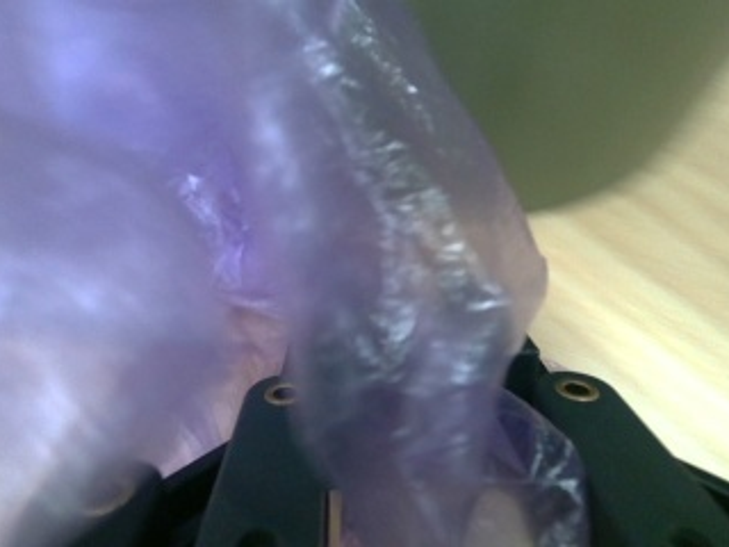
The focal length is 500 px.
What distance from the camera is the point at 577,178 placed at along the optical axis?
0.144 m

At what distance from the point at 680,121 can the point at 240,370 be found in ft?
0.508

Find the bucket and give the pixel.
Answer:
(584, 92)

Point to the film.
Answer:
(413,297)

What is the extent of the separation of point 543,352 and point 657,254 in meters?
0.045

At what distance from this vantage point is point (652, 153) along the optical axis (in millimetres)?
151

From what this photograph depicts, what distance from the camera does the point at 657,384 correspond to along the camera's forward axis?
0.366 feet

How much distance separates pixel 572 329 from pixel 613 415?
0.184 ft

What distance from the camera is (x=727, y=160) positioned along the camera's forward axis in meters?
0.148

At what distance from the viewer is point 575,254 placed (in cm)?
13.1

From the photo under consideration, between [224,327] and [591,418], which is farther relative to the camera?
[224,327]

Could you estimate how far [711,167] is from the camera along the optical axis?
147mm

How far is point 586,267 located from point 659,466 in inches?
3.13

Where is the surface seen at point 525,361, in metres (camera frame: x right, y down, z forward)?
(0.026, 0.014, 0.081)

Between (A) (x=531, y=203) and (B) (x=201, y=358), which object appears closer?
(B) (x=201, y=358)

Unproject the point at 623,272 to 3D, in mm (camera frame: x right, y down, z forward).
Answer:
(67, 0, 128)

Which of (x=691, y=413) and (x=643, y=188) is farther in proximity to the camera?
(x=643, y=188)

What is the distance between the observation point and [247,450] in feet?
0.201

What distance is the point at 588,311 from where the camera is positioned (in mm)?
122
